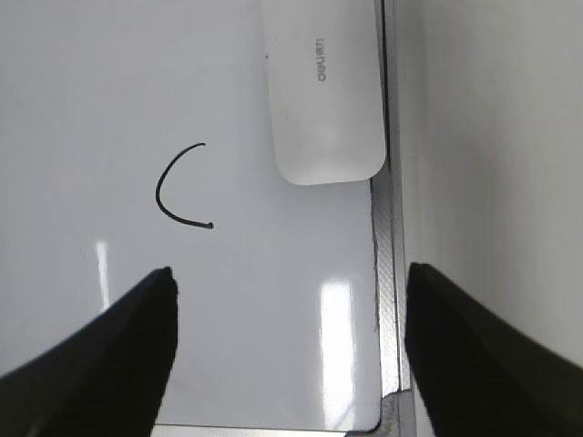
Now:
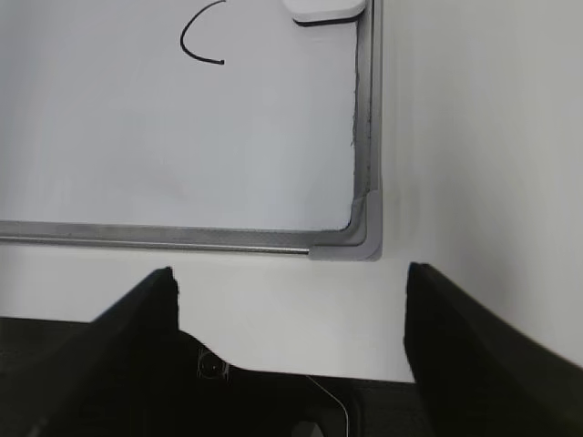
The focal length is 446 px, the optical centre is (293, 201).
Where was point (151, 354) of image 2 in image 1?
on the gripper
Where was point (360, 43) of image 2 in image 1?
[376, 202]
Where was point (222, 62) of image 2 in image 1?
[211, 225]
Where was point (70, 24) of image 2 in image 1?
[17, 172]
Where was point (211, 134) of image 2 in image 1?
[209, 313]
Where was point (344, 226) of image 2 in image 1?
[373, 426]
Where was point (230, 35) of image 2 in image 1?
[216, 188]
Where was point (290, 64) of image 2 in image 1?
[292, 227]
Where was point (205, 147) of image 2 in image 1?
[204, 329]
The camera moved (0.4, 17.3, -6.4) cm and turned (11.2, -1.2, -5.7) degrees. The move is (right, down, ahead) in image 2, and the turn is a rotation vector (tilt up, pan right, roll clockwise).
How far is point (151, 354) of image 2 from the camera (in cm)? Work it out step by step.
In image 1: it moves with the camera, so can't triangulate
Estimated depth: about 9.9 cm
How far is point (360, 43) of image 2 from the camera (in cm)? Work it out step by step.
In image 1: (376, 202)
Lens distortion: small
Without the rotation = (376, 202) rotated by (-11.2, 1.2, 5.7) degrees = (383, 299)
Parallax in y = 299 - 43 = 256 px
Pixels from centre = 299 - 201 = 98 px
Depth = (focal length * move down - pixels from centre * move ahead) / parallax = (446 * 17.3 - 98 * (-6.4)) / 256 = (7715.8 - (-627.2)) / 256 = 8343 / 256 = 32.6 cm
